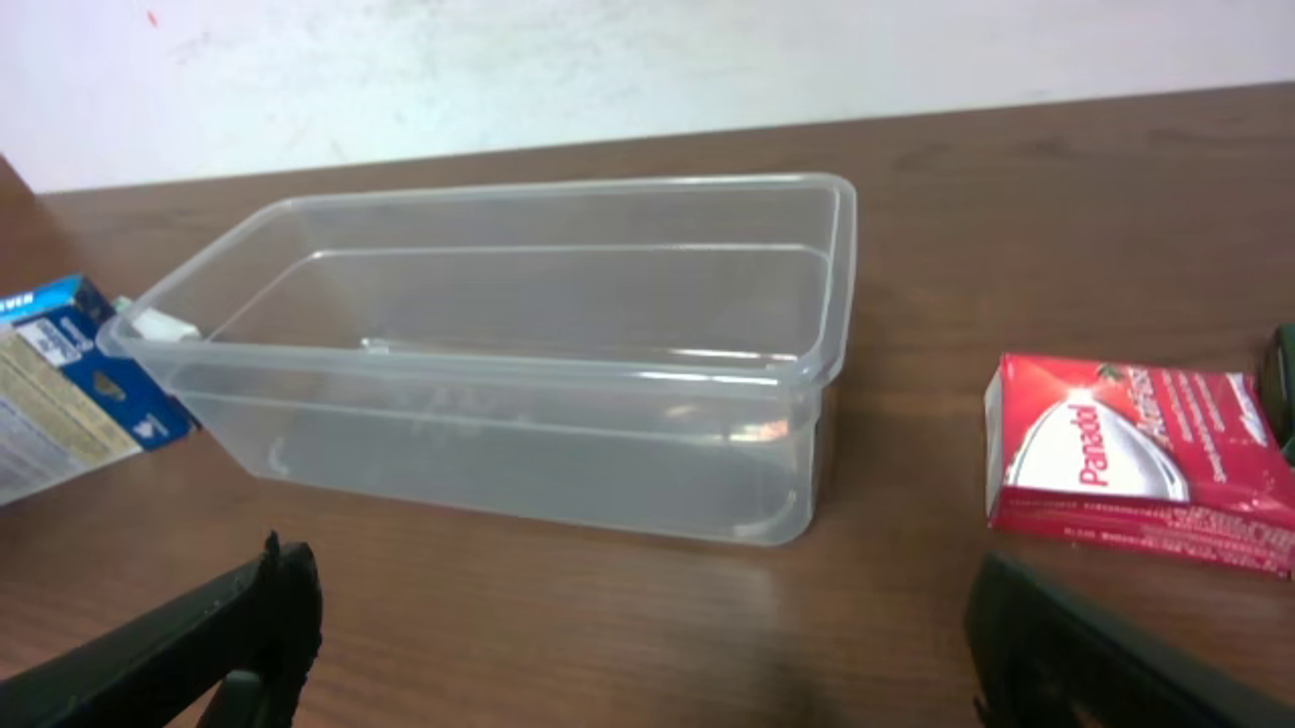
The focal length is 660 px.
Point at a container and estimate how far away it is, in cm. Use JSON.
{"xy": [610, 322], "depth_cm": 34.3}
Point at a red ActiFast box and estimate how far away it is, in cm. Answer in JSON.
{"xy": [1140, 466], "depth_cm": 21.7}
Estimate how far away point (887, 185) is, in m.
0.449
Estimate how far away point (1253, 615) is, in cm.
20.5
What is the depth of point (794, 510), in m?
0.233
